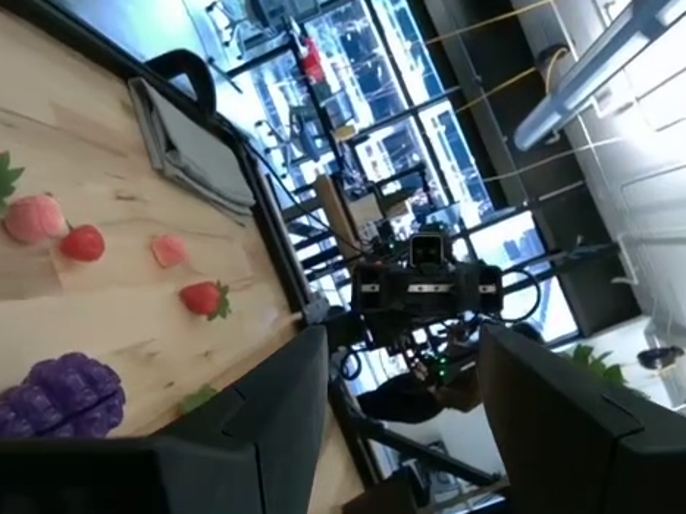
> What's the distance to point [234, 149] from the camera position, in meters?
0.787 m
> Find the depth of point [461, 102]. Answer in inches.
175.9 in
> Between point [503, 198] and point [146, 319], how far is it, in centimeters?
443.5 cm
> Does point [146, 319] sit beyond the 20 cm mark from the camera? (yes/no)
yes
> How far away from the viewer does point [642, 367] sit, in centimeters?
400.5 cm
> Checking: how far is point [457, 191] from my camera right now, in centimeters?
447.6 cm
